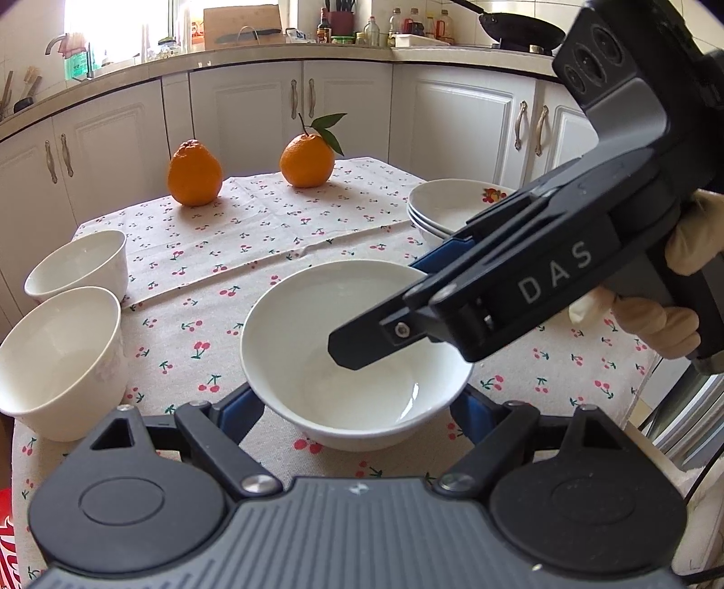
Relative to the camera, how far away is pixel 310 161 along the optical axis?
0.445m

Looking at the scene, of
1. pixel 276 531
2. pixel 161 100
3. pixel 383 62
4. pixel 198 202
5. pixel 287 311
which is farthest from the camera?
pixel 383 62

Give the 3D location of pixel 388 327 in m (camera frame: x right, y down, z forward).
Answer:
(0.010, 0.007, 0.111)

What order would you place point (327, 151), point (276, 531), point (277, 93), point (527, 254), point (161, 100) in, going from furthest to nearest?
point (277, 93), point (161, 100), point (327, 151), point (527, 254), point (276, 531)

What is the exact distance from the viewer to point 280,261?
0.308m

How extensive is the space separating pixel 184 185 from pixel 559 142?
852mm

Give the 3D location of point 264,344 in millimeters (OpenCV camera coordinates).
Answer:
(-46, 19, 159)

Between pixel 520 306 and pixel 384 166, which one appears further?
pixel 384 166

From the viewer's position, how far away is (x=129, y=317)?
0.237 meters

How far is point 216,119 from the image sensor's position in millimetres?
888

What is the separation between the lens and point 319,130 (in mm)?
437

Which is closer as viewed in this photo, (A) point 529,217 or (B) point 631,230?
(B) point 631,230

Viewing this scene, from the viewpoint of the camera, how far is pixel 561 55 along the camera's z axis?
10.5 centimetres

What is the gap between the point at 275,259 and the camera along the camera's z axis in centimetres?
30.8

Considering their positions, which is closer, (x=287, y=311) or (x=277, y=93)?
(x=287, y=311)

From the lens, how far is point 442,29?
119.2 centimetres

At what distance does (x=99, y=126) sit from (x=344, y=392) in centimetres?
107.9

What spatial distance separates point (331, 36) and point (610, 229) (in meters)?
1.660

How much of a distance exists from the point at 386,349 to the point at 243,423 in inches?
2.45

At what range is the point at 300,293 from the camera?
0.184 m

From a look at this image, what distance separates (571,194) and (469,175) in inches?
40.63

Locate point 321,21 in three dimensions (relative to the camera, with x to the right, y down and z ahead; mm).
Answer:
(-169, -1316, 1155)

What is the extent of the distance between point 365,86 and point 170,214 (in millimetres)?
1000
